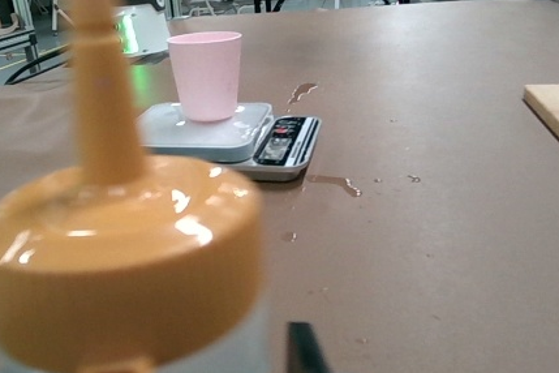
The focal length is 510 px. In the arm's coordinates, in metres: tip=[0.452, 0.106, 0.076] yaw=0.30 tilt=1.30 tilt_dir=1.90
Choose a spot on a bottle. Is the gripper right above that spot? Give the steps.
Bottle: pixel (119, 266)
Going straight down, the gripper lands: below the image
Error right in the image ~ 0.003 m
Error up in the image ~ -0.065 m, after correcting for the viewing angle (in raw pixels, the point is above the landing spot)
Image right, in the arm's axes = (cos(yaw), sin(yaw)) = (cos(0.30), sin(0.30)) = (0.955, 0.296)
Image up, in the arm's axes = (-sin(yaw), cos(yaw)) = (-0.296, 0.955)
Move = error right * image right + error up * image up = 0.003 * (0.955, 0.296) + (-0.065) * (-0.296, 0.955) = (0.022, -0.061) m
Goal = tip + move = (0.452, 0.106) + (0.022, -0.061) = (0.474, 0.045) m
Length of the move = sqrt(0.022**2 + (-0.061)**2) = 0.065 m
Lined up (within 0.02 m)? 0.065 >= 0.02, so no
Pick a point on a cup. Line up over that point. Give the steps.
Cup: pixel (203, 58)
Going straight down, the gripper lands: below the image
Error right in the image ~ 0.003 m
Error up in the image ~ 0.359 m
Image right, in the arm's axes = (cos(yaw), sin(yaw)) = (cos(0.30), sin(0.30)) = (0.955, 0.296)
Image up, in the arm's axes = (-sin(yaw), cos(yaw)) = (-0.296, 0.955)
Move = error right * image right + error up * image up = 0.003 * (0.955, 0.296) + 0.359 * (-0.296, 0.955) = (-0.103, 0.344) m
Goal = tip + move = (0.452, 0.106) + (-0.103, 0.344) = (0.349, 0.450) m
Length of the move = sqrt((-0.103)**2 + 0.344**2) = 0.359 m
Lined up before moving (within 0.02 m)? 0.359 >= 0.02, so no
